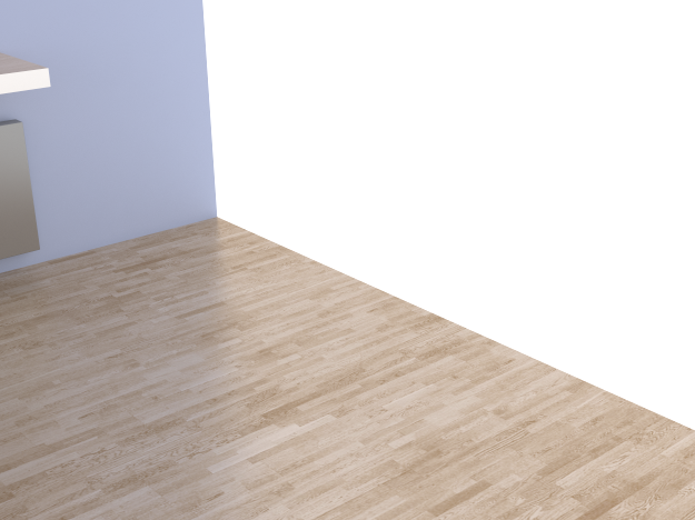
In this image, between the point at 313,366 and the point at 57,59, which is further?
the point at 57,59

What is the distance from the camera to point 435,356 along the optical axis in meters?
3.11

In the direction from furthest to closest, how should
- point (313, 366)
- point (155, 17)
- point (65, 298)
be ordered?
point (155, 17) → point (65, 298) → point (313, 366)

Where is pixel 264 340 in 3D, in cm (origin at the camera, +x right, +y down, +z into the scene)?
(-27, 26, 324)

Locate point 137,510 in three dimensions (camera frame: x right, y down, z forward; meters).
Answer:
(-0.51, 0.61, 2.39)

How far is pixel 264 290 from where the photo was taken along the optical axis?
3.62 metres

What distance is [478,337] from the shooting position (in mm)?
3233

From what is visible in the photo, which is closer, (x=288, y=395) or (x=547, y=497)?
(x=547, y=497)

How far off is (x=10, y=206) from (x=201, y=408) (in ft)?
4.42

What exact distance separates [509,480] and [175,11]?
2.43 metres

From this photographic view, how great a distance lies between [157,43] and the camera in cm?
398

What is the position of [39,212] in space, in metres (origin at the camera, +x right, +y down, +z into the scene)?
(-1.20, -0.18, 3.85)

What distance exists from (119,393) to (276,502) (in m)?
0.74

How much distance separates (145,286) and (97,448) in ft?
3.64

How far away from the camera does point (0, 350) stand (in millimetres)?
3199

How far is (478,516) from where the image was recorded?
2.34m

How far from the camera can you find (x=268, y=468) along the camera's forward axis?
2545 mm

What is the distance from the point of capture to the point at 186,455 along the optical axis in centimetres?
261

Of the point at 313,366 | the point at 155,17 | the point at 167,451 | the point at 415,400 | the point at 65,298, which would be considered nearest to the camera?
the point at 167,451

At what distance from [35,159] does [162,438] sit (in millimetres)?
1557

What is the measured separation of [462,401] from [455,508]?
515 millimetres

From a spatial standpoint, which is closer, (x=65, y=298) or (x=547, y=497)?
(x=547, y=497)

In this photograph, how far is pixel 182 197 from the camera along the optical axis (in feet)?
14.0
